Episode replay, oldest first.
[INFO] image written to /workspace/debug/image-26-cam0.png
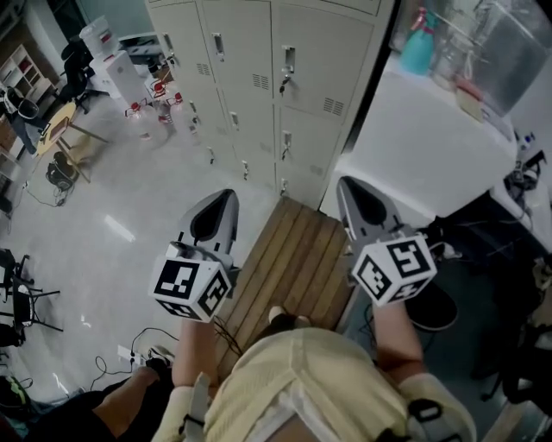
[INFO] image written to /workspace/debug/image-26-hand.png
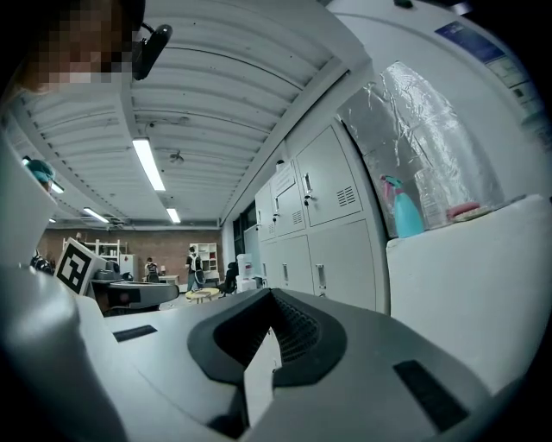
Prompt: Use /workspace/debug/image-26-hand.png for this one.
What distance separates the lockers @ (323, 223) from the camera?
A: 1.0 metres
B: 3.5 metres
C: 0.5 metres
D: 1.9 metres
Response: C

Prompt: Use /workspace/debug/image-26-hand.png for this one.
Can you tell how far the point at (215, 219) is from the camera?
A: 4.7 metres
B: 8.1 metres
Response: A

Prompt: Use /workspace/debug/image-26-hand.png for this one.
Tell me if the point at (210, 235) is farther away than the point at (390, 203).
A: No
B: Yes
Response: B

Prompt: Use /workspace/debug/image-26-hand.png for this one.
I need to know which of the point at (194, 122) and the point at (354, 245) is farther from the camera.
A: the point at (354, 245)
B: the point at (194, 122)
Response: B

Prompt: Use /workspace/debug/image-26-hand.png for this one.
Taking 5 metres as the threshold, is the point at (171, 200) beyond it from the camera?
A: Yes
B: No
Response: B

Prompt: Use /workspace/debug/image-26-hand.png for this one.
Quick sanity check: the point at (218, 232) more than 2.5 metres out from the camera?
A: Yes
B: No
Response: A

